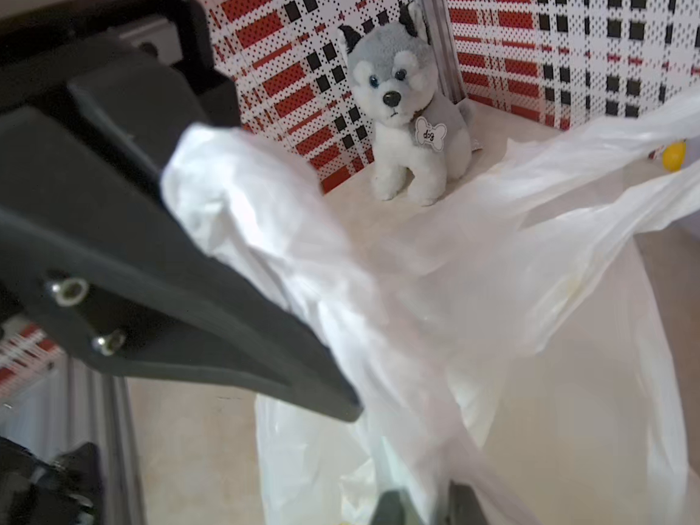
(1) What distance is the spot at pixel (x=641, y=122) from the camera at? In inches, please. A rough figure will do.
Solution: 5 inches
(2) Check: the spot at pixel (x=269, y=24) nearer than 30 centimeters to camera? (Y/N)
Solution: N
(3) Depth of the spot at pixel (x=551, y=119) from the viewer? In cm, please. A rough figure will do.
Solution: 65 centimeters
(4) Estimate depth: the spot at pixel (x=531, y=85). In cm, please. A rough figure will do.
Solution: 65 centimeters
